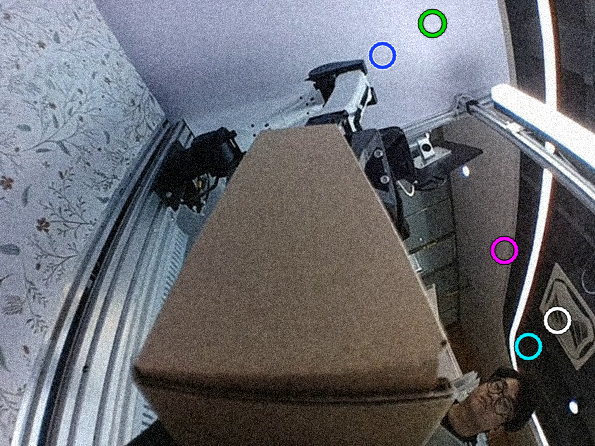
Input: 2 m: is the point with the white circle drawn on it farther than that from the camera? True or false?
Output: true
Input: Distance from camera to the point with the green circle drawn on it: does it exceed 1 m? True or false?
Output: false
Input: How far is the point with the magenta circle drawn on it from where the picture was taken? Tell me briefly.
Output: 3.41 m, roughly.
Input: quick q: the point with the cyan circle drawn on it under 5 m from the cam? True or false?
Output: true
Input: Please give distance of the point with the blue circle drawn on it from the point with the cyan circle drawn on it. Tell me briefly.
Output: About 4.46 m apart.
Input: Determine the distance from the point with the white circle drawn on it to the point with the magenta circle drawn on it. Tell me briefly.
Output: roughly 1.16 m
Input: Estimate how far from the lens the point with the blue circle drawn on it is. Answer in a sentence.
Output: It's 0.70 m away.
